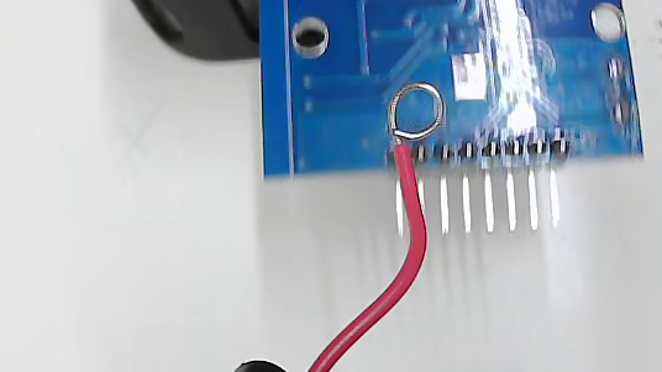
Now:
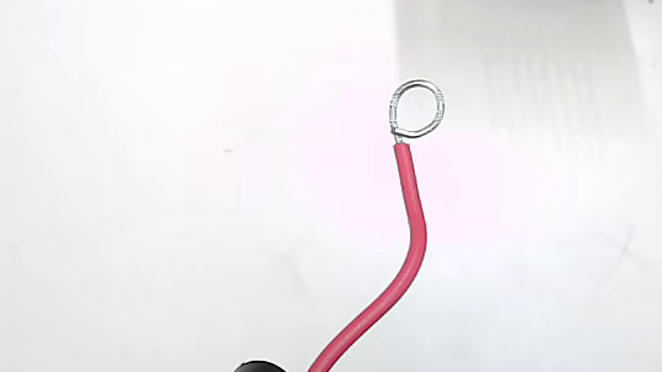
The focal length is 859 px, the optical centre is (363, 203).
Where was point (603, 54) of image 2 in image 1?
[504, 223]
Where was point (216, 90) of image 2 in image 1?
[81, 304]
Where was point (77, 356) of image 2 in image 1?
out of view
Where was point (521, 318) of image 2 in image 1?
out of view
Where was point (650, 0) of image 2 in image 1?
hidden
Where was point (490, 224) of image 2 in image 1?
out of view
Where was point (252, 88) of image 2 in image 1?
[115, 300]
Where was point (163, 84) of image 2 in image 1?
[30, 297]
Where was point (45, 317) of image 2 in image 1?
out of view
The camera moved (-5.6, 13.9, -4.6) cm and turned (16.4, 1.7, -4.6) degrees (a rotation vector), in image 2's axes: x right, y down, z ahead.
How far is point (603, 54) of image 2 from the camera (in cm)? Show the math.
Same point in image 1: (504, 223)
Lens distortion: too large to triangulate
Depth by eye ≈ 30.0 cm
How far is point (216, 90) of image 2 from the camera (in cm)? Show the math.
Same point in image 1: (81, 304)
Lens distortion: too large to triangulate
Depth by eye ≈ 29.2 cm
